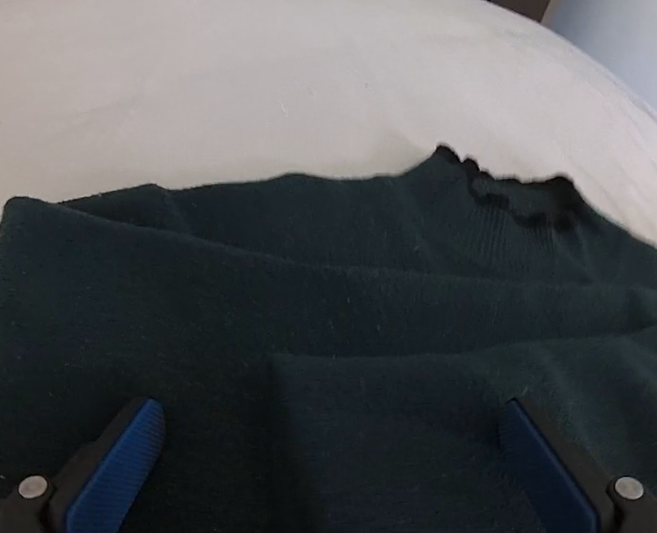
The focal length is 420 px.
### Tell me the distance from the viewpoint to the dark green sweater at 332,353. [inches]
Looks like 5.1 in.

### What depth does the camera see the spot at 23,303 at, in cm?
Around 10.6 cm.

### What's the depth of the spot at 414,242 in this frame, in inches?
Its depth is about 6.9 in.

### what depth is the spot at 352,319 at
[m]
It's roughly 0.142 m from the lens.

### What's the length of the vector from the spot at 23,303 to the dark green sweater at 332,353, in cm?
Around 10.1 cm.

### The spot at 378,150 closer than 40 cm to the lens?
yep

